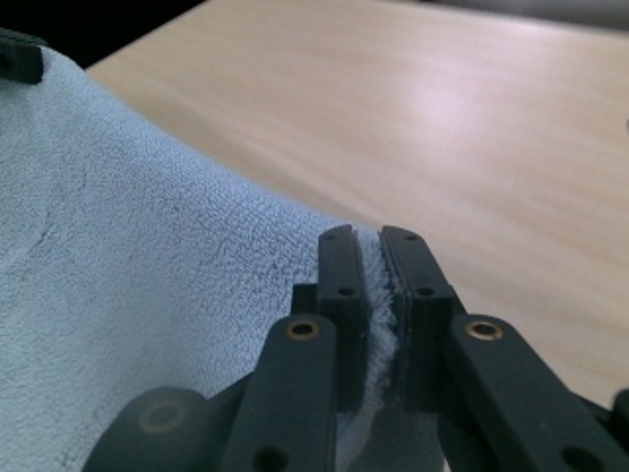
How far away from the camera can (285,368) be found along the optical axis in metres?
0.061

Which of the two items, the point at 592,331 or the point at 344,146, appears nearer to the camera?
the point at 592,331

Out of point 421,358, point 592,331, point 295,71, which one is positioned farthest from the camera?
point 295,71

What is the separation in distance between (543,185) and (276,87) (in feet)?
0.782

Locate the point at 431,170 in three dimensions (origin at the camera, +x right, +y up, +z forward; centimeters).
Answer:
(7.3, 4.1, 26.3)

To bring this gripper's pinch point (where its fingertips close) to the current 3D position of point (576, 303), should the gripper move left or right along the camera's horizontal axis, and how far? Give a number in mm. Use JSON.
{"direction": "right", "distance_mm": 105}

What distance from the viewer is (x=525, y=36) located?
330 millimetres

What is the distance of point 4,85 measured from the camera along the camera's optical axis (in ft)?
0.906

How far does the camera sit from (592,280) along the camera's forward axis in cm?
19.1

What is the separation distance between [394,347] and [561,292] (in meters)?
0.146

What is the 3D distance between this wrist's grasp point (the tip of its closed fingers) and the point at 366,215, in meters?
0.144

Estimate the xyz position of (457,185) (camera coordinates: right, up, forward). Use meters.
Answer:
(0.084, 0.030, 0.249)

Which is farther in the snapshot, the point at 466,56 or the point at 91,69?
the point at 91,69

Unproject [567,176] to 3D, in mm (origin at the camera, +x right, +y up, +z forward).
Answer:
(141, 34, 232)

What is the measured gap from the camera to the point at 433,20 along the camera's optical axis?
38.2 cm

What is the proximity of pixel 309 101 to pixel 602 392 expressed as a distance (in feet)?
0.910

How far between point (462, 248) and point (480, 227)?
0.017m

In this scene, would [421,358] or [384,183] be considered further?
[384,183]

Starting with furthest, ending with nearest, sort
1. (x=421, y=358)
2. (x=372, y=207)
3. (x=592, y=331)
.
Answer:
(x=372, y=207)
(x=592, y=331)
(x=421, y=358)

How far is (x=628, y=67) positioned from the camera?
276 mm

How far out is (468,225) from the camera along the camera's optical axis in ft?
0.751

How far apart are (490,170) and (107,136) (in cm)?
21.9

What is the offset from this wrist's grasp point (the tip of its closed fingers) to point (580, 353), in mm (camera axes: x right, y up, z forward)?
(98, -42, 61)

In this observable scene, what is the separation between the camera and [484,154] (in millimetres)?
260

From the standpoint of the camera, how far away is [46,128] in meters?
0.258

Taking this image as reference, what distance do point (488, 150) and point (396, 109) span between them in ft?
0.265

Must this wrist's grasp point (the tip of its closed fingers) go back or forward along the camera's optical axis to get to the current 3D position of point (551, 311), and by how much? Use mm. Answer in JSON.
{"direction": "forward", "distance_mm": 76}
